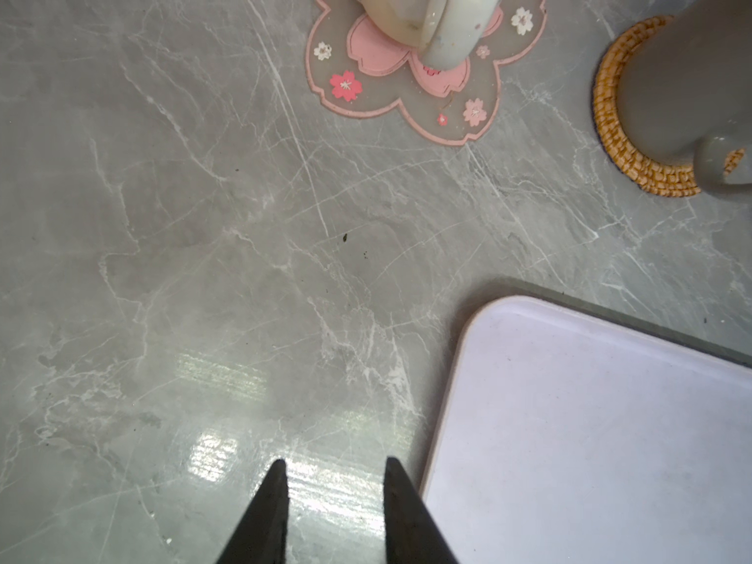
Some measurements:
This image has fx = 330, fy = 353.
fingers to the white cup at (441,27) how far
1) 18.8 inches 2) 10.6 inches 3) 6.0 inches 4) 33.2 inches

3) 6.0 inches

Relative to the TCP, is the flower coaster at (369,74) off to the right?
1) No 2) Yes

2) Yes

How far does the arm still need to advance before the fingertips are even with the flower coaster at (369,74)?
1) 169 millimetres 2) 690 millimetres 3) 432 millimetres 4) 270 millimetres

1) 169 millimetres

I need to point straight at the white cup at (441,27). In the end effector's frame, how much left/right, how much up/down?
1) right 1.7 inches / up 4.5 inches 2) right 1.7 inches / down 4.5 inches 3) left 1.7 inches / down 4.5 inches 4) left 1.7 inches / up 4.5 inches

1) right 1.7 inches / up 4.5 inches

